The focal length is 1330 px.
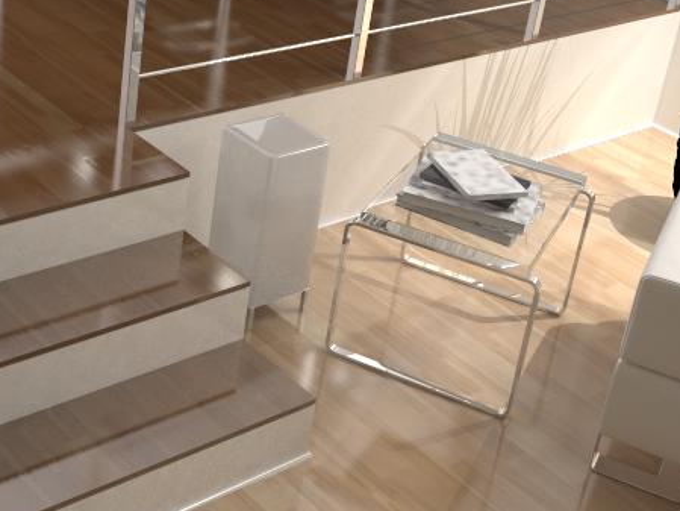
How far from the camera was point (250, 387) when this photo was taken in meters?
2.84

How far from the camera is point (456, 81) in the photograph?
393cm

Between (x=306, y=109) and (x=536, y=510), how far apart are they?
48.3 inches

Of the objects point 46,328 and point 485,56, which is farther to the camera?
point 485,56

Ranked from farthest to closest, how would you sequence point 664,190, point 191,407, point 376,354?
point 664,190
point 376,354
point 191,407

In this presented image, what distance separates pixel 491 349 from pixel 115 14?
1435 millimetres

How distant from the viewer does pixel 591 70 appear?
4.39 m

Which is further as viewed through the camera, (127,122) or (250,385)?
(127,122)

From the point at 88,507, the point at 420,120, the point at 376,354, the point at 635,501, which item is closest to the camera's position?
the point at 88,507

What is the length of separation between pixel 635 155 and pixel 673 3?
54 cm

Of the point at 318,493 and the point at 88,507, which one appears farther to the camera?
the point at 318,493

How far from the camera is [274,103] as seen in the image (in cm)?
344

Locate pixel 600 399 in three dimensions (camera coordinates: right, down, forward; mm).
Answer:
(616, 336, 3280)

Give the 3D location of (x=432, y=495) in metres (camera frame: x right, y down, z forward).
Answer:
(0.19, 0.50, 2.88)

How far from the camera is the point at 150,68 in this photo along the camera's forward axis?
3.47m

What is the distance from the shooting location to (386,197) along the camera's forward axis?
314 centimetres

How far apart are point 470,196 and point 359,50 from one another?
77cm

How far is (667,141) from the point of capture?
15.5 feet

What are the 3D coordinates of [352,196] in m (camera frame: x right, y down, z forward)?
(0.03, -0.17, 3.84)

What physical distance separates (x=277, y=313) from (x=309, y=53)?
2.61ft

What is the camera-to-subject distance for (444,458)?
2987mm

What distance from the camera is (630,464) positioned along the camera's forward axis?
10.1 feet

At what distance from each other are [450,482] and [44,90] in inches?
53.5
